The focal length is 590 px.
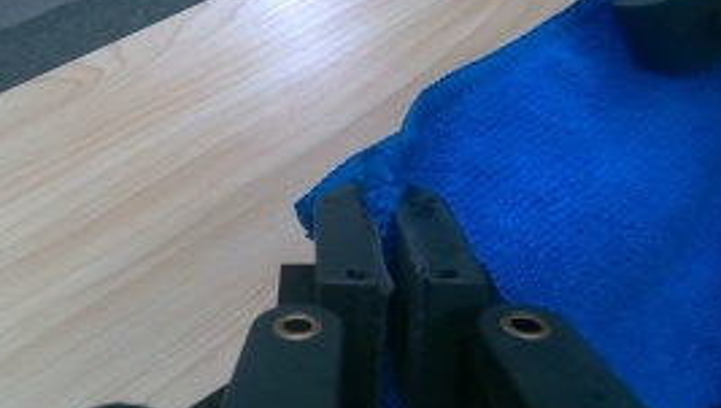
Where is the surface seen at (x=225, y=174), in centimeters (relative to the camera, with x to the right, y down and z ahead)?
(-6.0, -1.3, 25.6)

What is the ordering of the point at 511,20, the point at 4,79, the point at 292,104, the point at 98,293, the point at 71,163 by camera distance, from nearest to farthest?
1. the point at 98,293
2. the point at 71,163
3. the point at 292,104
4. the point at 511,20
5. the point at 4,79

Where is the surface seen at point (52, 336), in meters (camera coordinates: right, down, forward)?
(-0.114, 0.049, 0.208)

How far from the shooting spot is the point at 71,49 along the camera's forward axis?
113.2cm

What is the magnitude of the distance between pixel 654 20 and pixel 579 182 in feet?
0.118

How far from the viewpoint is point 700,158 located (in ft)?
0.493

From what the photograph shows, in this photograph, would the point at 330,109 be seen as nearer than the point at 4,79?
Yes

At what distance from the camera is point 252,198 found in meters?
0.249

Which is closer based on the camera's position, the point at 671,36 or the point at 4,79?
the point at 671,36

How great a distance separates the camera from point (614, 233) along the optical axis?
0.485 ft

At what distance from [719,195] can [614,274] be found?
45mm

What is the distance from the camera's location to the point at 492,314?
7.1cm

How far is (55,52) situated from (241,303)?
3.683 feet

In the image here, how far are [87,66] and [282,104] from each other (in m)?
0.106

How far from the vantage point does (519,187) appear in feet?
0.394

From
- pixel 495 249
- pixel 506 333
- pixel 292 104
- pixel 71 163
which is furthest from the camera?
pixel 292 104

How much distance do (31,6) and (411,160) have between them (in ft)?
4.505

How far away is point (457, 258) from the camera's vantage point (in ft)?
0.261

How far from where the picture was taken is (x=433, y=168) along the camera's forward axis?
0.114m

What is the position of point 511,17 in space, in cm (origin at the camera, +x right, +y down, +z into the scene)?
(8.3, -10.3, 33.0)

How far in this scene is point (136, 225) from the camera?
0.238 meters

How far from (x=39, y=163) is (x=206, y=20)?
0.120m

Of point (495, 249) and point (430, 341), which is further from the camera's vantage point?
point (495, 249)
